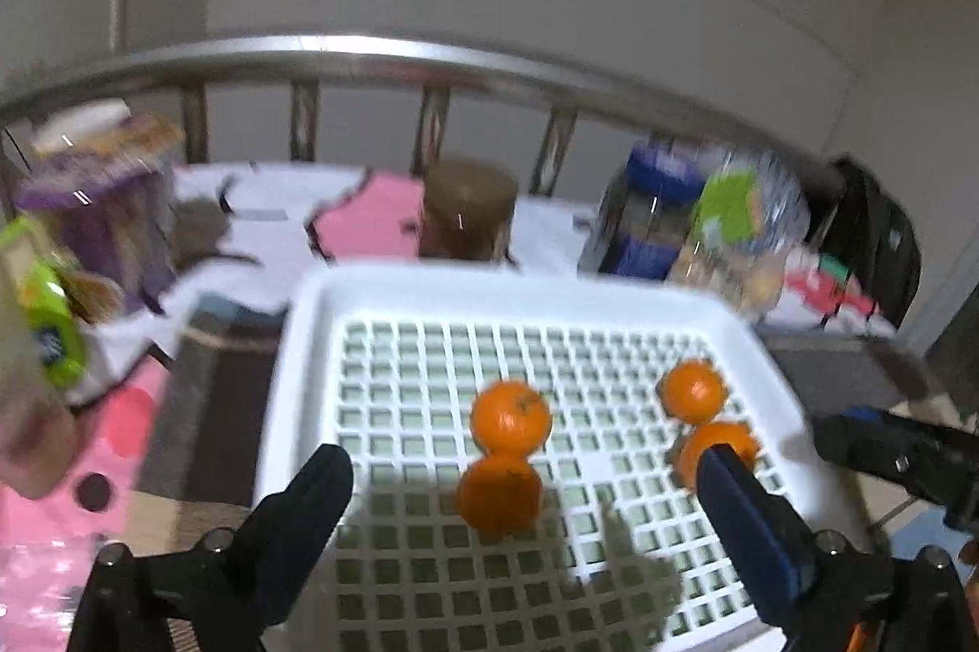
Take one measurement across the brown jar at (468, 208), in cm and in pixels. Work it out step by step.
True size ≈ 6.7 cm
Opposite edges: (422, 205), (513, 212)
Apparent size = √((513 - 422)² + (212 - 205)²) = 91 px
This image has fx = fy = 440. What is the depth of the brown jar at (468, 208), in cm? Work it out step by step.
Distance from the camera = focal length × true size / apparent size = 440 × 6.7 / 91 = 32.4 cm
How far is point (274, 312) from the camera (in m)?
0.25
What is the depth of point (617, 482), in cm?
21.7
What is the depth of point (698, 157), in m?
0.36
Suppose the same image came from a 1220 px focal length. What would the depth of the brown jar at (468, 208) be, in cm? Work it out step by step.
Distance from the camera = focal length × true size / apparent size = 1220 × 6.7 / 91 = 89.8 cm
